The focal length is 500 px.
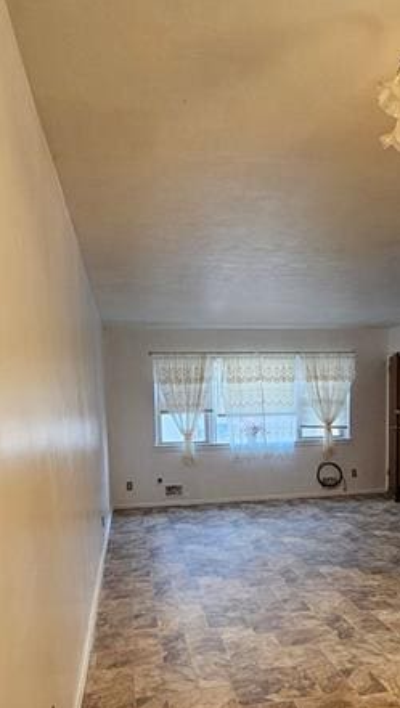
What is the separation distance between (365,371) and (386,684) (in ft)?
16.8

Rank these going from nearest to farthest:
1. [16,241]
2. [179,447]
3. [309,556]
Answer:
[16,241]
[309,556]
[179,447]

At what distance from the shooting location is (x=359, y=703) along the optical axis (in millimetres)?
1823

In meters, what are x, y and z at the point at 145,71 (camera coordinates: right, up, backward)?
(-0.15, 0.82, -1.75)

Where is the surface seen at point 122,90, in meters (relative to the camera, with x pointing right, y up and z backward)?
(-0.23, 0.81, -1.85)

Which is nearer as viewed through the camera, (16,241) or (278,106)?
(16,241)

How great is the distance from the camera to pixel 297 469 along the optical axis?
6.43m

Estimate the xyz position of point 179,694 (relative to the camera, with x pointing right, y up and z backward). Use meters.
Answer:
(-0.10, -1.55, -2.00)

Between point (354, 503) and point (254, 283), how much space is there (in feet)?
10.8

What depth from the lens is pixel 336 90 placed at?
1.80 m

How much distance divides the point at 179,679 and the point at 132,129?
7.71 feet

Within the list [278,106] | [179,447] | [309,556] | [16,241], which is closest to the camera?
[16,241]

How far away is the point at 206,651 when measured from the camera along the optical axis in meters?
2.39

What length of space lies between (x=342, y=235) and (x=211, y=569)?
2584mm

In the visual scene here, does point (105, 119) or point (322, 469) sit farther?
point (322, 469)

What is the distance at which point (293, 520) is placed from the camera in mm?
5138

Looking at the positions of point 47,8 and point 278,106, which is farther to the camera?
point 278,106

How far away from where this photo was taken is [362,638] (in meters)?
2.40

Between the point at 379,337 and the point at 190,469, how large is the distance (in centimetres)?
315

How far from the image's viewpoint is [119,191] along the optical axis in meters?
2.61

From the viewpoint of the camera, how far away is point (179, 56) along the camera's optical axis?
5.52ft

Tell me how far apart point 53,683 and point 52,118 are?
1.91 metres

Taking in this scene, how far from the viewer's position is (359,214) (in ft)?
9.38
